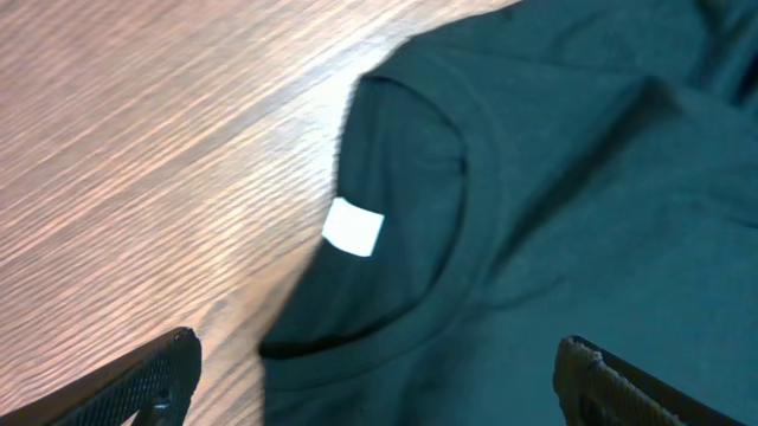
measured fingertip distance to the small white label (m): 0.15
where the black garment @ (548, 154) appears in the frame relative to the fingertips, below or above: above
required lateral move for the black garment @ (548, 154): right
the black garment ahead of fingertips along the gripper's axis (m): 0.16
